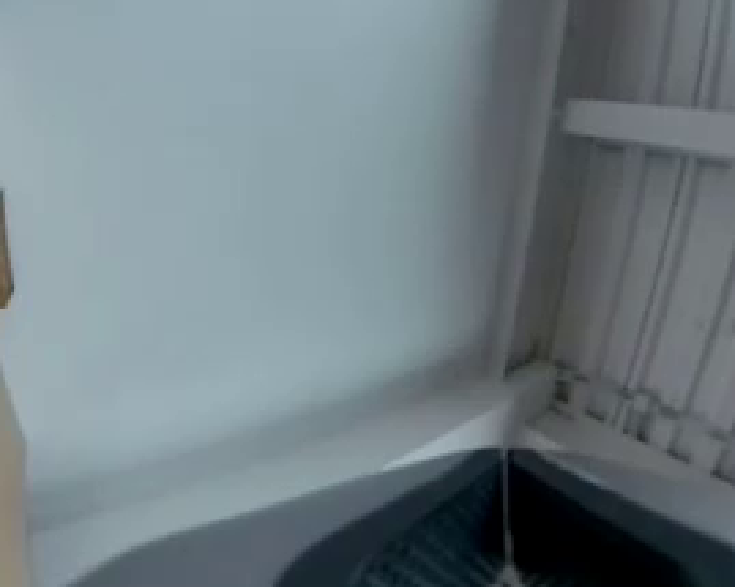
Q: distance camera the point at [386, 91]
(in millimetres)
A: Roughly 1150 millimetres.
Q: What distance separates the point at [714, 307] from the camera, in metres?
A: Roughly 1.235 metres.
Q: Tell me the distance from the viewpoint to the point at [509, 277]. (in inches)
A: Roughly 65.5 inches.
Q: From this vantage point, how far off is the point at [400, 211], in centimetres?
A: Roughly 133.5 centimetres.
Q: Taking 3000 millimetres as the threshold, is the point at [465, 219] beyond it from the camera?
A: No.
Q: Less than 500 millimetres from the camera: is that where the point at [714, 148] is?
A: No.
